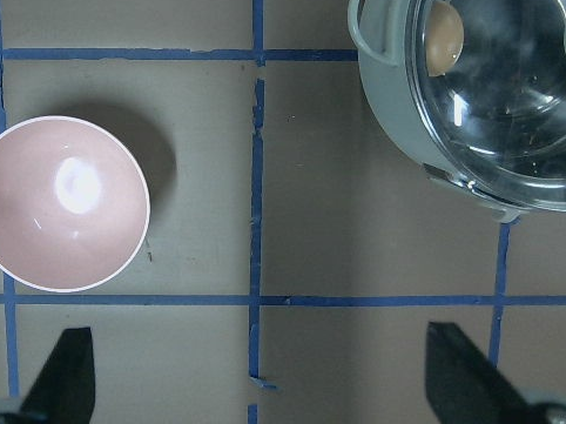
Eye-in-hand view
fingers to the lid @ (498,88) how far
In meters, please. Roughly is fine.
0.40
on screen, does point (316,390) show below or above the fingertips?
below
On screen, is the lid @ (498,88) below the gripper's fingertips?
no
